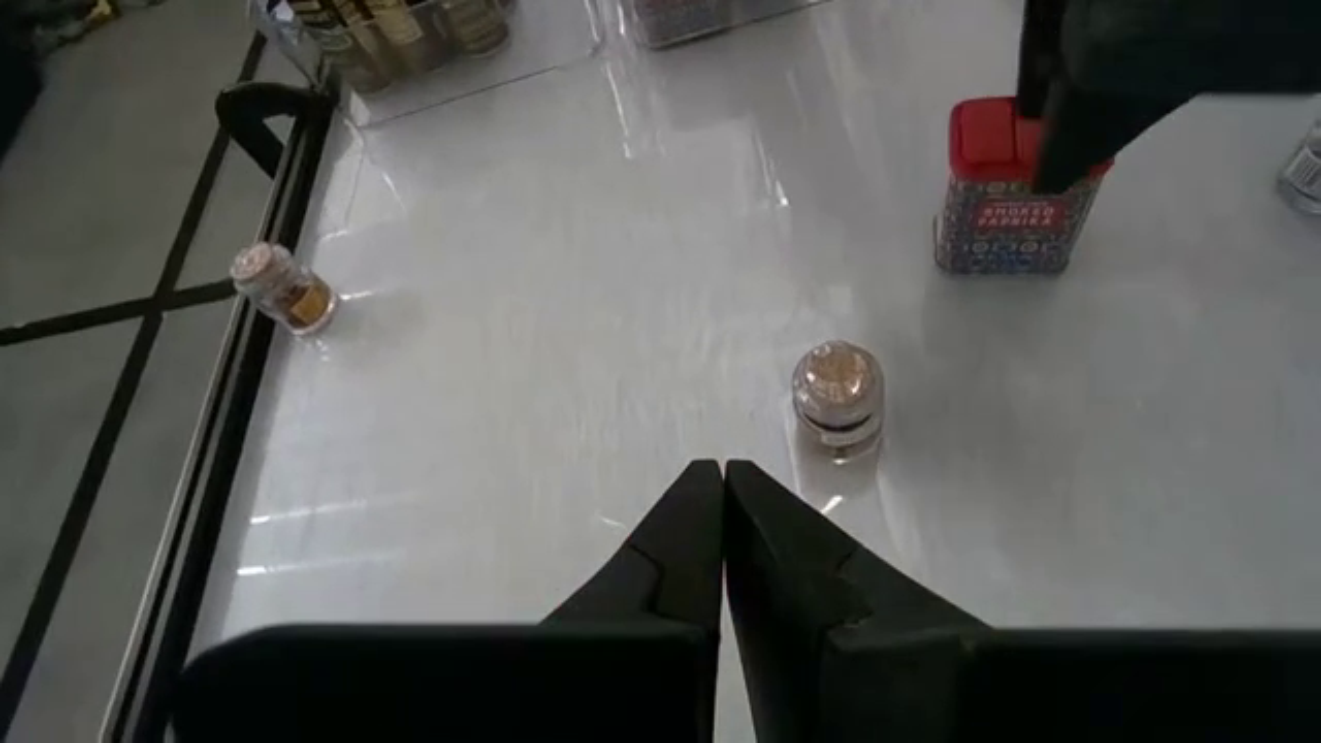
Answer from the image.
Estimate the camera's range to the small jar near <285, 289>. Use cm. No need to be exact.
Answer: 43
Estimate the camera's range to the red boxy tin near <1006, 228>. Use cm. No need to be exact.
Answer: 32
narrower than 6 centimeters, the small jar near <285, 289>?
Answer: yep
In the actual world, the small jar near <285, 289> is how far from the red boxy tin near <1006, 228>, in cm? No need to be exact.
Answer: 42
